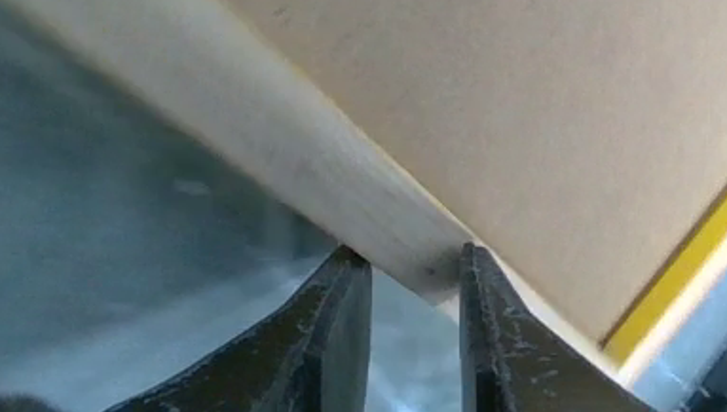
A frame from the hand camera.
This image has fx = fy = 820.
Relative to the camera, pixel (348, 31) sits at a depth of 129 millimeters.
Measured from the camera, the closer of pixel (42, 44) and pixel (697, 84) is pixel (42, 44).
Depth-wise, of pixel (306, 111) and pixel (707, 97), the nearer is pixel (306, 111).
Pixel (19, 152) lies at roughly 114 millimeters from the camera.
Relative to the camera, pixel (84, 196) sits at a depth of 123 millimeters.
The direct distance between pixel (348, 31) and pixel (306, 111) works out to 16 millimeters.
